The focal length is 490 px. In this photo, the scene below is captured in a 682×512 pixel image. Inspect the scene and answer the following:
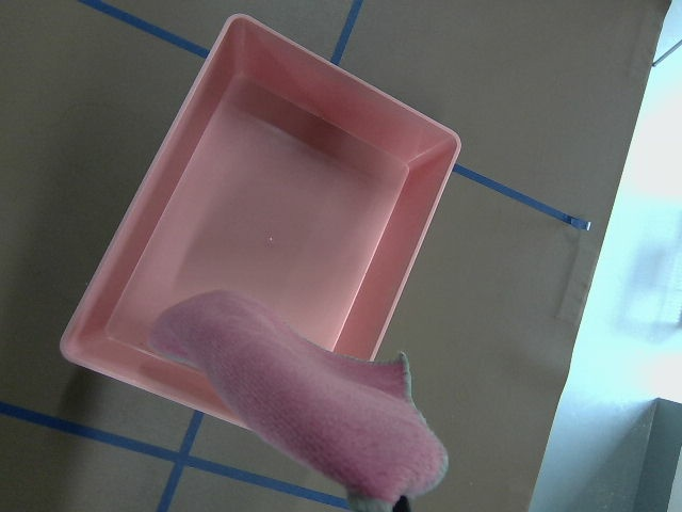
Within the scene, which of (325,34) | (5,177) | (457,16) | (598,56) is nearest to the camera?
(5,177)

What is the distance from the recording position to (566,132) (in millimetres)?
630

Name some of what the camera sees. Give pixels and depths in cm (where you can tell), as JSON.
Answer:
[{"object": "pink bin", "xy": [427, 203], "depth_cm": 48.5}, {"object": "pink cloth", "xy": [308, 406]}]

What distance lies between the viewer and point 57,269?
18.85 inches

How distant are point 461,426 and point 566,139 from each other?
381 mm

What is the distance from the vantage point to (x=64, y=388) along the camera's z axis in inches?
18.64

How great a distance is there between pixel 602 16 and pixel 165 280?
2.120 ft

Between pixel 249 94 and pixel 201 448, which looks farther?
pixel 249 94

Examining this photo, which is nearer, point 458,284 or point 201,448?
point 201,448

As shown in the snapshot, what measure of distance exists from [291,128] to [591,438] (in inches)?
45.99

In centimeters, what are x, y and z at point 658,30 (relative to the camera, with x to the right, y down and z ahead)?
(43.5, -30.9, 67.5)

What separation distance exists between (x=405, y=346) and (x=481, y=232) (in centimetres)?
16.5

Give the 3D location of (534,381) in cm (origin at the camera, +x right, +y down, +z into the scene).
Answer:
(23.4, 15.5, 60.0)

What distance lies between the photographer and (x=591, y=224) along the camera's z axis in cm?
63.2

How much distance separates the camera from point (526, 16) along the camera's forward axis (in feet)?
2.05

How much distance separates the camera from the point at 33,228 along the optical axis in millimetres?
476

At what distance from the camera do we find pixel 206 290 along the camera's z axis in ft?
1.67

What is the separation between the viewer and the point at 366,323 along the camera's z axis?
0.49 meters
